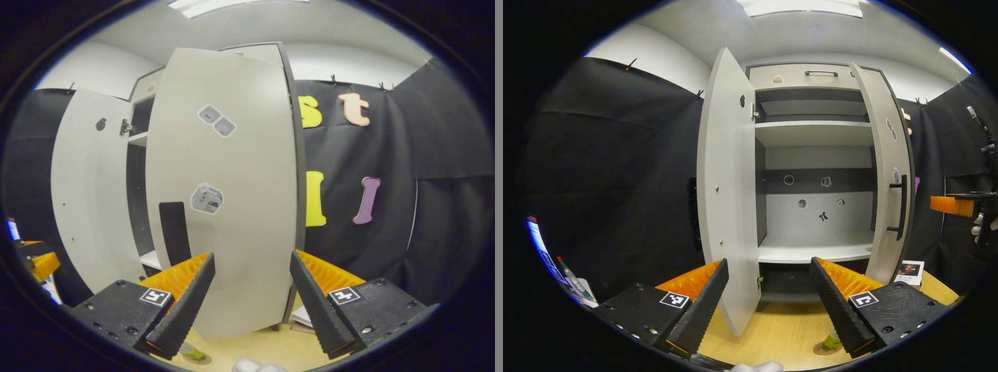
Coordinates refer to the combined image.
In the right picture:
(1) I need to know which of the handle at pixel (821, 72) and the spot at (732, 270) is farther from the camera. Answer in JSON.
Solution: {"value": "handle at pixel (821, 72)"}
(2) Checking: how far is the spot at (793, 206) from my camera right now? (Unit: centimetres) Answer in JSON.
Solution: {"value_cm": 69.8}
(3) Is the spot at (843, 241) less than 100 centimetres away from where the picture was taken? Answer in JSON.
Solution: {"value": true}
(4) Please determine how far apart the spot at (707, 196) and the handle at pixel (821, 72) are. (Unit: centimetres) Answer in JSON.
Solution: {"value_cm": 57.6}
